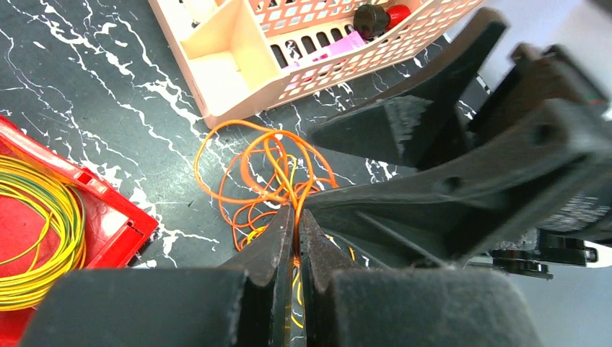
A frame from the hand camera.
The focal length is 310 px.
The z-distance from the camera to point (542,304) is forty-six centimetres.
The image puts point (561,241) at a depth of twenty-nine centimetres.
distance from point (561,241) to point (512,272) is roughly six centimetres
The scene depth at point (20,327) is twenty-one centimetres.
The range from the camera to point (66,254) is twenty-four centimetres.
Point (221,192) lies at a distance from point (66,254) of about fourteen centimetres.
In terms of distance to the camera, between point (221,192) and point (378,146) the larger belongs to point (221,192).
